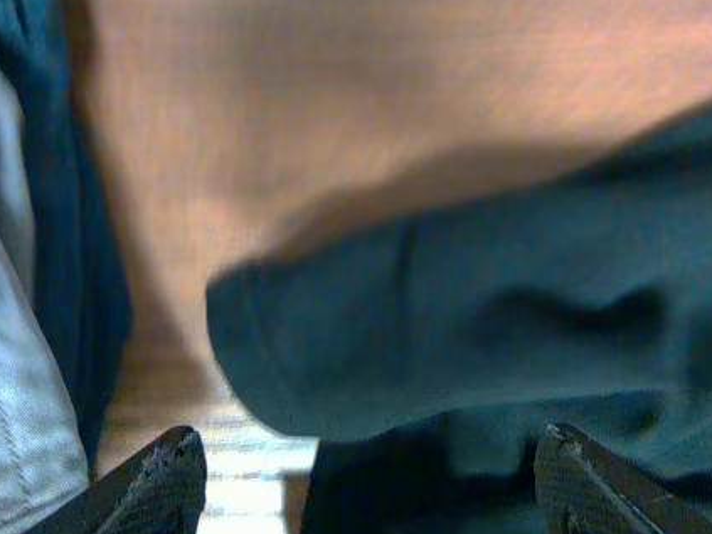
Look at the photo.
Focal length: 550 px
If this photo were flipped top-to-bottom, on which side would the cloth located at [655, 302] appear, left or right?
Right

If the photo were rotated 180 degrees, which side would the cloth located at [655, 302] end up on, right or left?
Left

